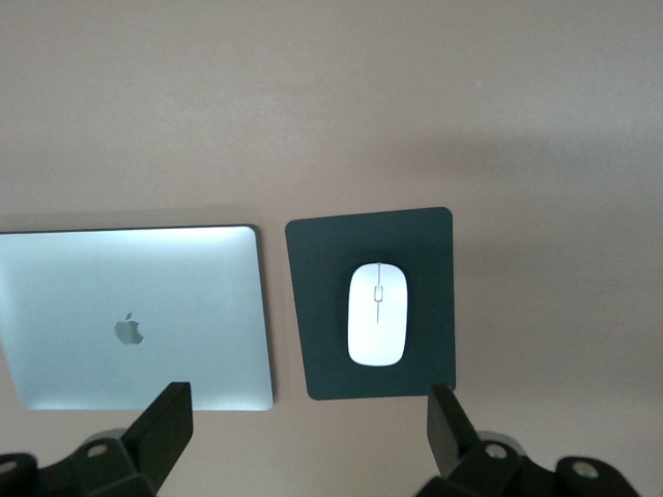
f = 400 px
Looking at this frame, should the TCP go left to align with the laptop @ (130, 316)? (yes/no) yes
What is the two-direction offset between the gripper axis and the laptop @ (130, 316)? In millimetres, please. left by 209 mm, down by 29 mm
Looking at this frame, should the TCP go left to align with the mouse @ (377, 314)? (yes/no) no
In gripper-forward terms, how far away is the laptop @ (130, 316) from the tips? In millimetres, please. approximately 261 mm
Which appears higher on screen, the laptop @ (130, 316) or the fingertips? the laptop @ (130, 316)
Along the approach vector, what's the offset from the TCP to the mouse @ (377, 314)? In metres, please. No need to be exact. approximately 0.23 m
